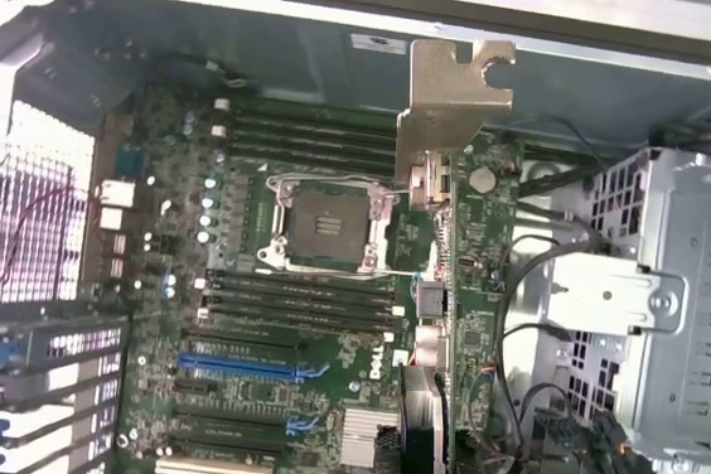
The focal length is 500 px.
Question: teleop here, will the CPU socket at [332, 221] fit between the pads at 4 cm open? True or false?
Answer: False

